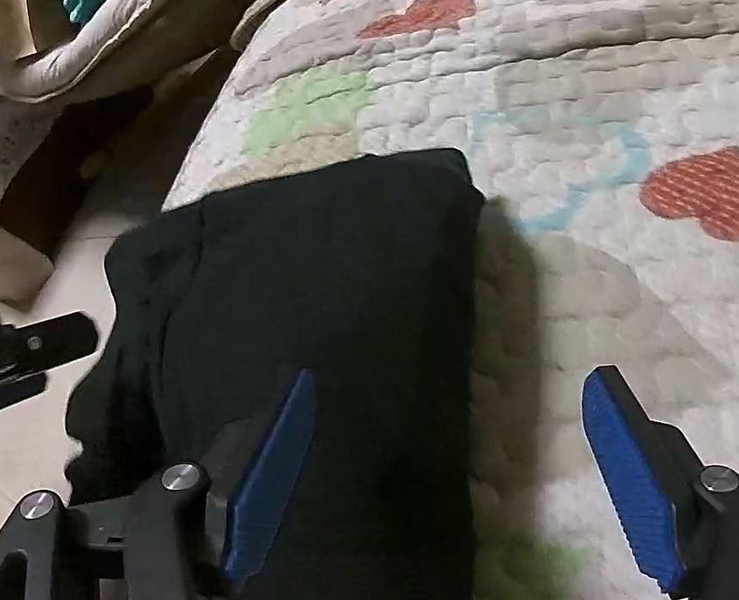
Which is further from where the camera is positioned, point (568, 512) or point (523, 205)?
point (523, 205)

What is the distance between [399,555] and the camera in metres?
0.144

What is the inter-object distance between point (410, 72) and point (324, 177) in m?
0.155

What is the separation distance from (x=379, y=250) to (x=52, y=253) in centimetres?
123.2

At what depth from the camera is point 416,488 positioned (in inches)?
5.92

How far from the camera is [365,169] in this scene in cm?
21.2

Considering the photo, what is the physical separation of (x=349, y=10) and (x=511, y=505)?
1.325 feet

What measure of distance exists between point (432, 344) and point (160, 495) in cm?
10.9

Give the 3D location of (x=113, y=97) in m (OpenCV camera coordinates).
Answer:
(-0.683, -0.494, 1.175)

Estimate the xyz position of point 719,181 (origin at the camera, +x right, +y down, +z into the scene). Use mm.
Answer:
(163, -52, 203)

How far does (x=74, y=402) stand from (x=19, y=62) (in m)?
0.787

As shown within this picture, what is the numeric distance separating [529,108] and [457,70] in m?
0.065

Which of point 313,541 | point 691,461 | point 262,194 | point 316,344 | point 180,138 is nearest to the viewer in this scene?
point 691,461

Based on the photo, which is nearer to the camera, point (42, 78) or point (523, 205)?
point (523, 205)

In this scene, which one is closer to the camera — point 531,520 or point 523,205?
point 531,520

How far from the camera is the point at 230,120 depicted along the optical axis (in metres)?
0.391

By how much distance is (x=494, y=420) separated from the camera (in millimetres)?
195

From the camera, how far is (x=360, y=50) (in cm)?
35.1

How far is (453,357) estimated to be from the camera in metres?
0.174

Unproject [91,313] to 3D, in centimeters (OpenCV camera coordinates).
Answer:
(-55.1, 4.1, 93.6)

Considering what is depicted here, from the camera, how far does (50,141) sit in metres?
1.066

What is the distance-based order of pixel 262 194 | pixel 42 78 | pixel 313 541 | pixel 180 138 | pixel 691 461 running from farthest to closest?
pixel 180 138
pixel 42 78
pixel 262 194
pixel 313 541
pixel 691 461

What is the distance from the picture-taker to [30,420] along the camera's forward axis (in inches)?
33.51
